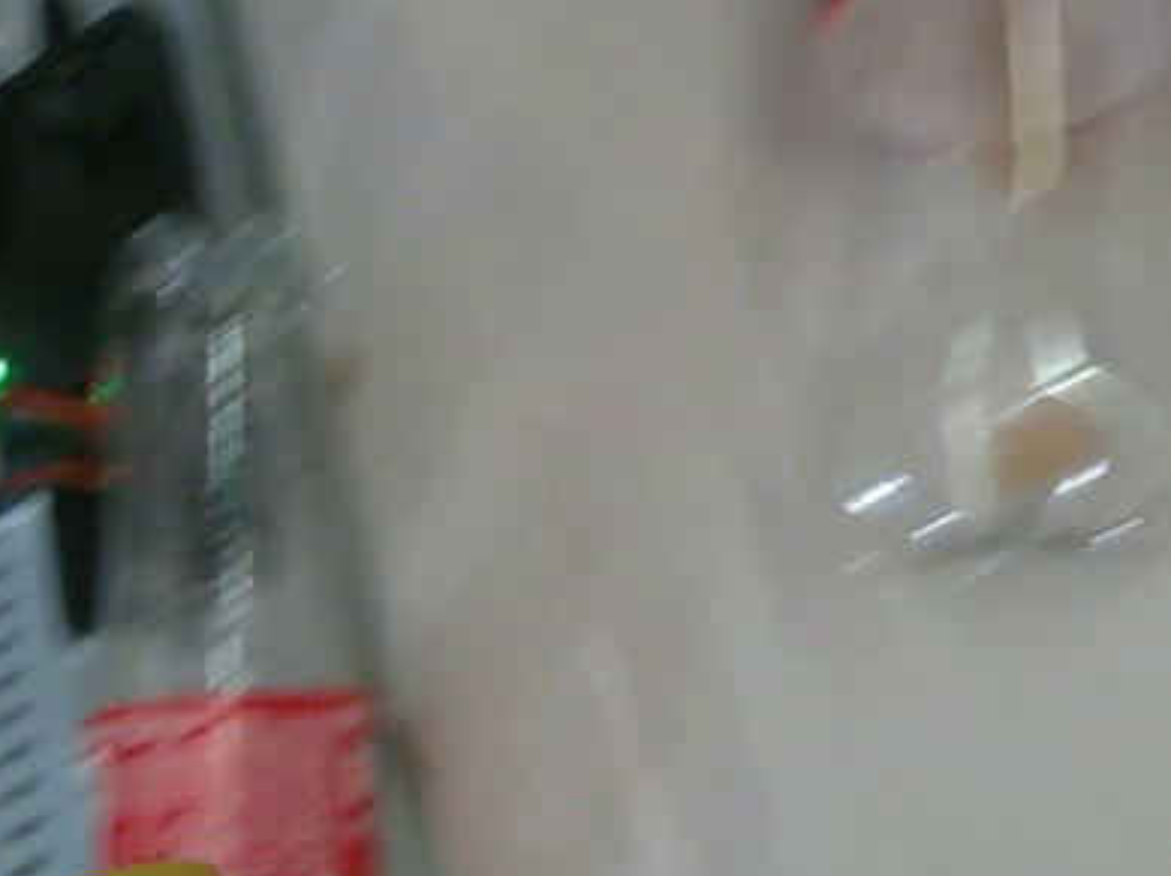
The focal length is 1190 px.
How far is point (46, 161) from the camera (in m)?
0.299
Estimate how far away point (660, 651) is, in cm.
27.1
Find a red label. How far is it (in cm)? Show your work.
Position in the image: (248, 787)
Edge pixels: (100, 812), (368, 799)
Size in pixels = √((368 − 100)² + (812 − 799)²) = 268 px
True size ≈ 5.5 cm
Depth = focal length × true size / size in pixels = 1190 × 5.5 / 268 = 24.4 cm
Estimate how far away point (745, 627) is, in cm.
26.5
